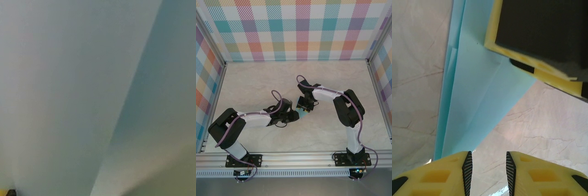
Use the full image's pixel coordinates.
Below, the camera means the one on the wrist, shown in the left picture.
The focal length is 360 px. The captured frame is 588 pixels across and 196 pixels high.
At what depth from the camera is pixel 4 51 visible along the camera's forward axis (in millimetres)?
70

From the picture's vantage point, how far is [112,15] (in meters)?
0.062

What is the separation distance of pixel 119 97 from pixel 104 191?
26 millimetres

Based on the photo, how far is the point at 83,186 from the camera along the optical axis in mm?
85

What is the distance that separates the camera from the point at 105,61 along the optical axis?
6.7cm

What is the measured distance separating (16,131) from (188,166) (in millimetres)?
37

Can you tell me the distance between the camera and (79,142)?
78 millimetres

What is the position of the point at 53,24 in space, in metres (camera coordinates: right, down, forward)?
(-0.008, -0.013, 0.064)

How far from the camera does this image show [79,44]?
0.216 feet

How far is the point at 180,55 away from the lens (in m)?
0.064

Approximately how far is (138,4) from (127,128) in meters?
0.026

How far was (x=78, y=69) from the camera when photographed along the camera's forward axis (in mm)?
69

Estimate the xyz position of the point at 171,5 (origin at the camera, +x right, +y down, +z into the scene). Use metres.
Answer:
(0.012, -0.015, 0.059)

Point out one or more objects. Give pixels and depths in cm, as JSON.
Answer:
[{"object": "paper", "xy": [86, 33], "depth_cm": 6.5}]
